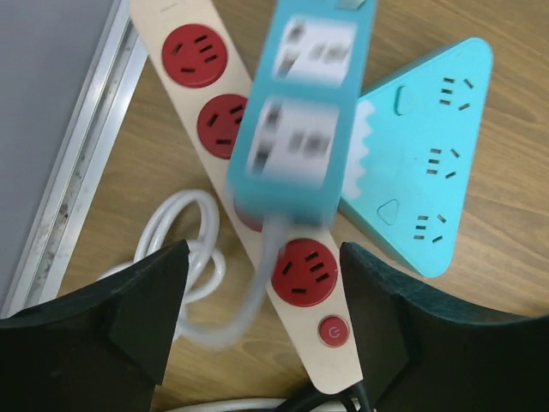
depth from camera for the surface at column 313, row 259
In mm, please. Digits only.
178
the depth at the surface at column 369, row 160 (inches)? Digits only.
7.7
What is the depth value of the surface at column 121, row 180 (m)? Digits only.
0.237
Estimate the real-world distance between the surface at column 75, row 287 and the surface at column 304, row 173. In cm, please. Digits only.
20.6
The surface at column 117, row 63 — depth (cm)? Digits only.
23.2
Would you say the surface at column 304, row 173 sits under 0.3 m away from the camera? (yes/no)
yes
